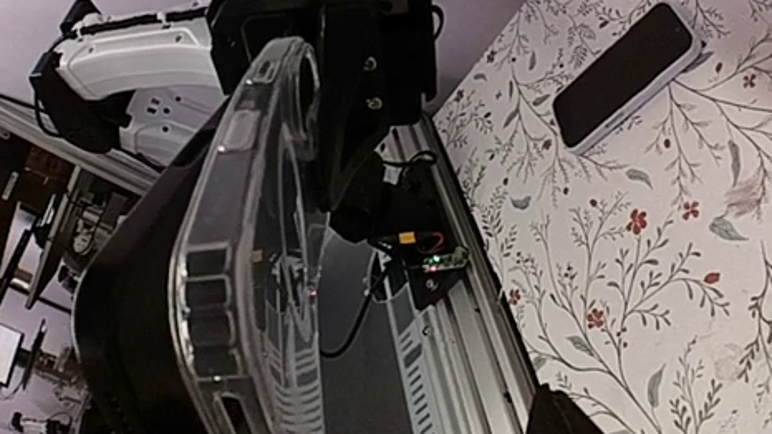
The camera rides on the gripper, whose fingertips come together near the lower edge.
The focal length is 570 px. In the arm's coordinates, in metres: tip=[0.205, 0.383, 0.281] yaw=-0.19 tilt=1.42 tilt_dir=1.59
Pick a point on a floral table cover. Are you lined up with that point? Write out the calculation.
Floral table cover: pixel (703, 270)
Going straight down, the gripper lands at: (391, 424)
Gap right in the image ~ -0.018 m (measured in the arm's xy plane; from this camera angle, the point appears right of the landing spot)
Gap up in the image ~ 0.148 m
Image right, in the arm's axes = (cos(yaw), sin(yaw)) = (cos(-0.19), sin(-0.19)) = (0.982, -0.189)
Image up, in the arm's axes = (-sin(yaw), cos(yaw)) = (0.189, 0.982)
Move = gap right * image right + gap up * image up = -0.018 * (0.982, -0.189) + 0.148 * (0.189, 0.982) = (0.010, 0.149) m
Goal = tip + move = (0.205, 0.383) + (0.010, 0.149) = (0.215, 0.532) m
Length of the move = sqrt(0.010**2 + 0.149**2) = 0.149 m
Lined up (within 0.02 m)? 0.149 >= 0.02, so no
